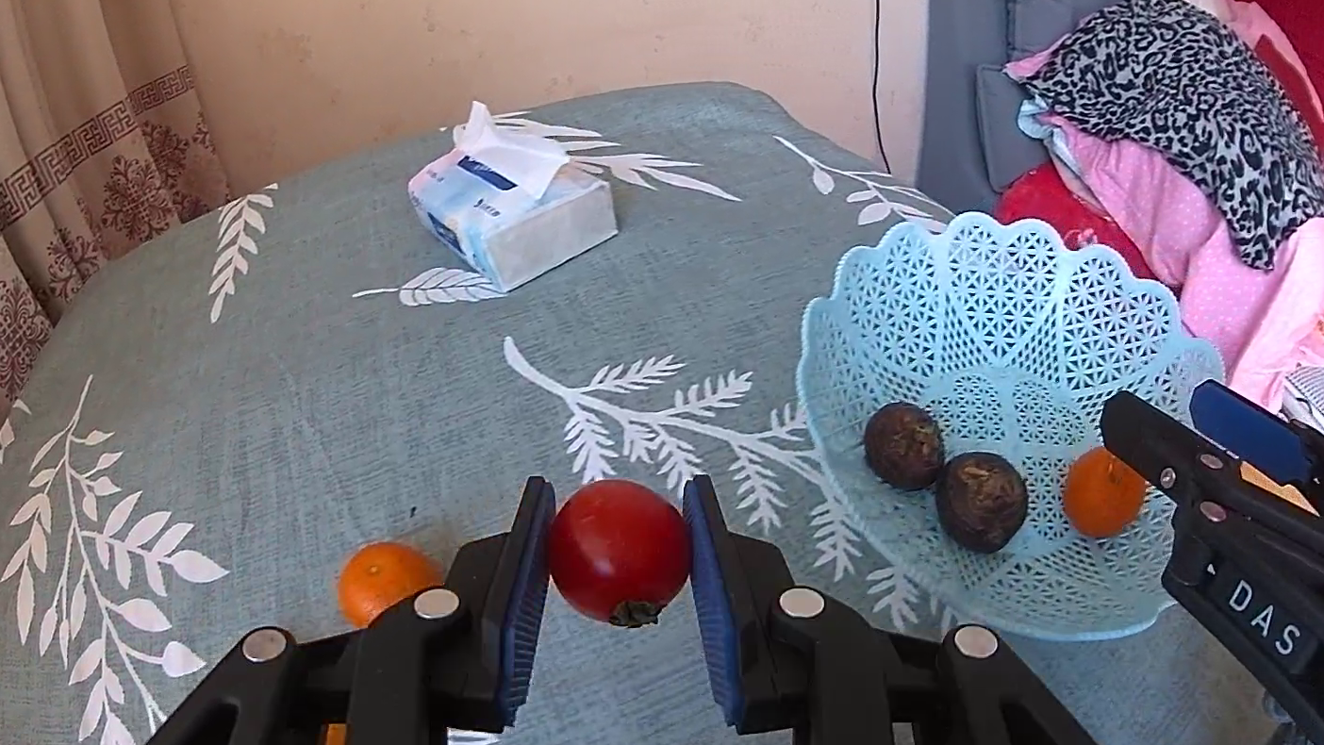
What's the minimum gripper opening that fits around the red round fruit, in inches?
roughly 1.1 in

What is the true 3D distance from the red round fruit at (619, 549) to the tissue pack at (521, 203), in inches?
roughly 10.6 in

I'd like to know the distance between the orange at (1100, 492) and the light blue lattice basket at (982, 251). Use inches.
roughly 5.6 in

Which lies at the greater depth: the orange or the tissue pack?
the tissue pack

